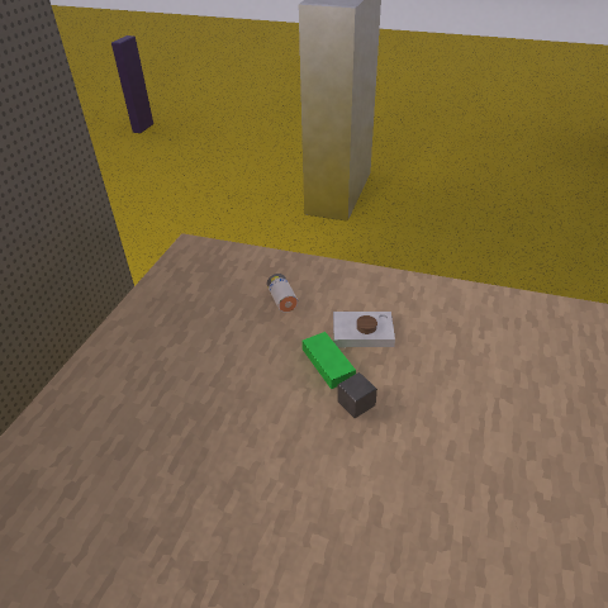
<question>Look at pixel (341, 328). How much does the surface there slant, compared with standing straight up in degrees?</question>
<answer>About 89°</answer>
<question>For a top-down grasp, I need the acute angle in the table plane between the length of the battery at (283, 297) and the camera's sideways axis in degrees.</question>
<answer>About 70°</answer>
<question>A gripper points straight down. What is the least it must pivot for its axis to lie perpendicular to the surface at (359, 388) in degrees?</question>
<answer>About 0°</answer>
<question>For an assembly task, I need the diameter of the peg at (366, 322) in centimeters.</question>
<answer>About 3.1 centimetres</answer>
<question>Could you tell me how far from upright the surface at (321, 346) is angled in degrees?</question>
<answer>About 90°</answer>
